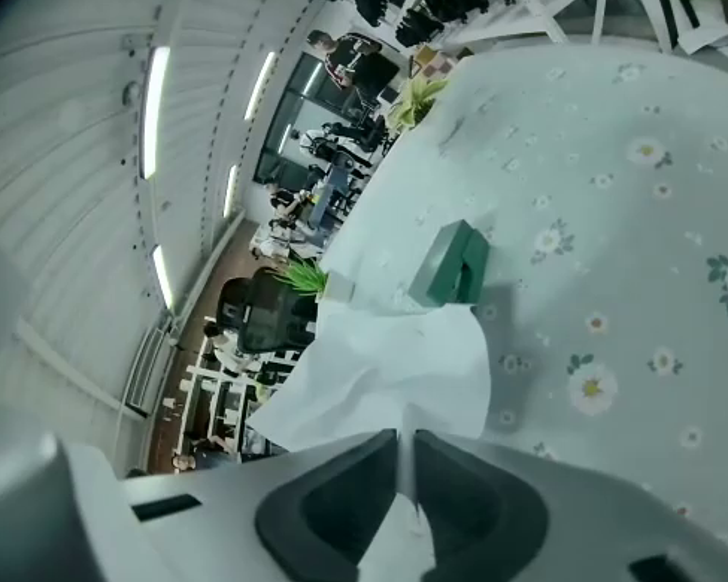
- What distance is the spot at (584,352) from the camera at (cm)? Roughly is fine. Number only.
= 7
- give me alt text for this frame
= Wrist camera view of a gripper at a floral-covered table with a white sheet and a green object, with people working in the background.
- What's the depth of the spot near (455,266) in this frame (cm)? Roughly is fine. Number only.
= 13
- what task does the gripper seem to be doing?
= It seems to be handling a thin white sheet on the table.
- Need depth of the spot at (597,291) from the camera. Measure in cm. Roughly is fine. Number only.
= 7
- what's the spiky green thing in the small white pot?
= a potted plant
